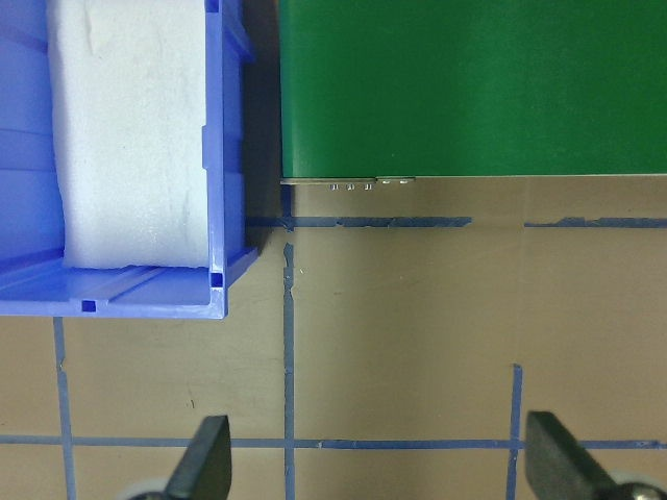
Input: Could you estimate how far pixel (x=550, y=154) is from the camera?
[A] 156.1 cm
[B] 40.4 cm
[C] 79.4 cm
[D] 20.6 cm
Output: B
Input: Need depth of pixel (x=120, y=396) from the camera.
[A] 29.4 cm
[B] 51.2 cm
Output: B
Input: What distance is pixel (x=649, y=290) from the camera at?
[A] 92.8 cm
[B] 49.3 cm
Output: B
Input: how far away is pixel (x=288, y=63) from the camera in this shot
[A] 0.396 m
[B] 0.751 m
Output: A
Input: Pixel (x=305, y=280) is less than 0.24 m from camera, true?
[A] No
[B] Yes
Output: A
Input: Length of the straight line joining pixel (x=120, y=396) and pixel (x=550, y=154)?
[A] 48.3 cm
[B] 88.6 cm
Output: A
